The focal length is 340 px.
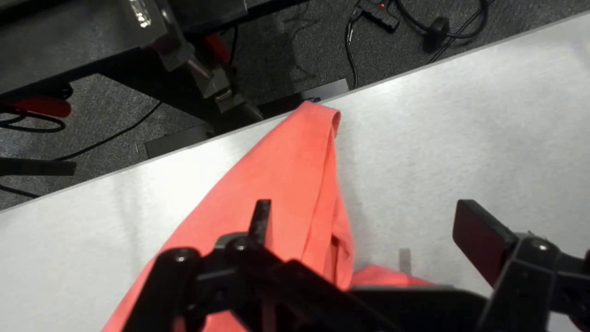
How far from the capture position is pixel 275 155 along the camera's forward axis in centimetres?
23.7

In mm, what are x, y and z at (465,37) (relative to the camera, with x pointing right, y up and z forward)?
(485, 371, 971)

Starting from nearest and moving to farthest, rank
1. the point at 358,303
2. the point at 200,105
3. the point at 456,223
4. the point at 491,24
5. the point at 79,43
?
the point at 358,303
the point at 456,223
the point at 79,43
the point at 200,105
the point at 491,24

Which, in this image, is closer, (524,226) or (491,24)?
(524,226)

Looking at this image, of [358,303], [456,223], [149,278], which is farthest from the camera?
[456,223]

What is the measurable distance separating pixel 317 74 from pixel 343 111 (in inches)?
32.90

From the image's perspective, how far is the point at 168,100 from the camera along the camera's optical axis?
57.3 cm

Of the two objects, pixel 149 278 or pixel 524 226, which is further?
pixel 524 226

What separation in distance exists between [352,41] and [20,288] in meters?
0.979

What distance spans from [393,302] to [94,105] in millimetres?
1390

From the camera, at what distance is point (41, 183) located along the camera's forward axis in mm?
1119

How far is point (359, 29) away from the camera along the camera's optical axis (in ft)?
3.379

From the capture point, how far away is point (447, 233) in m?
0.236

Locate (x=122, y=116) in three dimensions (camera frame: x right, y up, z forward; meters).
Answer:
(-0.624, 0.179, 1.215)

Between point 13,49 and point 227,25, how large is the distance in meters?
0.142

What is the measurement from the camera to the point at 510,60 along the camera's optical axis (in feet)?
0.764

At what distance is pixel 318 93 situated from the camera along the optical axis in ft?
3.364

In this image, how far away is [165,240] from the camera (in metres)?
0.263

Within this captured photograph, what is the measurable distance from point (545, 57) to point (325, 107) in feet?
0.503

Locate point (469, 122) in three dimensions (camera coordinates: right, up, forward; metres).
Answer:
(0.121, 0.030, 0.235)

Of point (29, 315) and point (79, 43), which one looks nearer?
point (79, 43)

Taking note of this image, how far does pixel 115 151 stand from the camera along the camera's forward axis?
3.796 feet

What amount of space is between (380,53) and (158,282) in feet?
3.415
